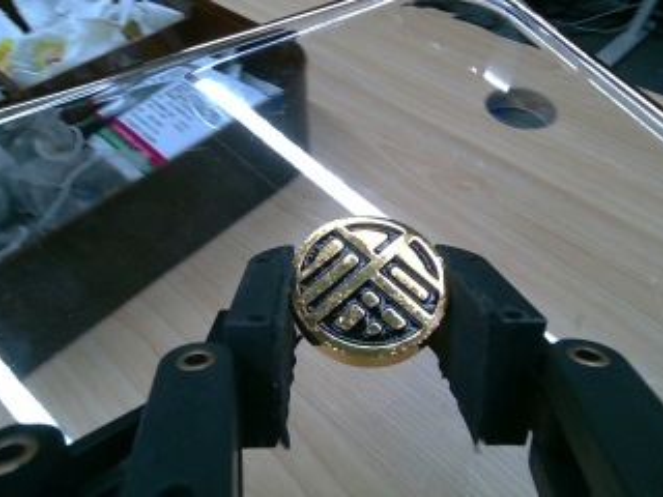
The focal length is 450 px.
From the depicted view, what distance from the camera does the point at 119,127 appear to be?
0.24 meters

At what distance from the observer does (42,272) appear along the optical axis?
18.0 cm

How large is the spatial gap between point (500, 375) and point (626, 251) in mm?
221

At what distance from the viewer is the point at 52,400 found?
19.6cm

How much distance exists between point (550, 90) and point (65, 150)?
32.8 centimetres

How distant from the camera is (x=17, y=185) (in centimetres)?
19.8

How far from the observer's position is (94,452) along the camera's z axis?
60 mm

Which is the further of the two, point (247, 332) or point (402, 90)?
point (402, 90)

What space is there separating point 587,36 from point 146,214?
198.4 centimetres

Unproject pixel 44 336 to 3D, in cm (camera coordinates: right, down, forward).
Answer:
(-12.8, 3.9, 19.8)

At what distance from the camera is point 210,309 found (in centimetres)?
22.4

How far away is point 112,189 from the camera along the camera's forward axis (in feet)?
0.67

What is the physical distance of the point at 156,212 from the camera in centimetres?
20.8

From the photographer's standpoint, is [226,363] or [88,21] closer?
[226,363]

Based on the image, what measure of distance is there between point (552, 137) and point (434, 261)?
0.26m

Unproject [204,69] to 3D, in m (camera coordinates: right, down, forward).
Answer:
(-0.074, -0.104, 0.259)
